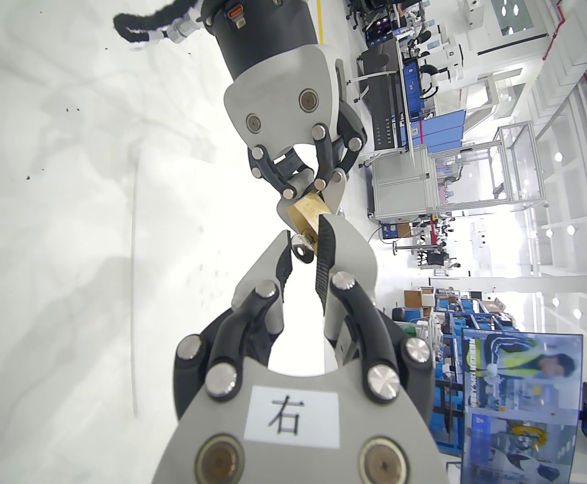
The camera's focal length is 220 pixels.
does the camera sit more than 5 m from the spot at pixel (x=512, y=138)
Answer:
no
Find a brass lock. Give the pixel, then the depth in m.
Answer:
(x=308, y=212), 0.149 m
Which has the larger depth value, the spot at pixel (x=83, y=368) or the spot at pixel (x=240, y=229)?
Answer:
the spot at pixel (x=240, y=229)
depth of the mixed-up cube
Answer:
I'd need a view that shows the mixed-up cube, and this one doesn't.
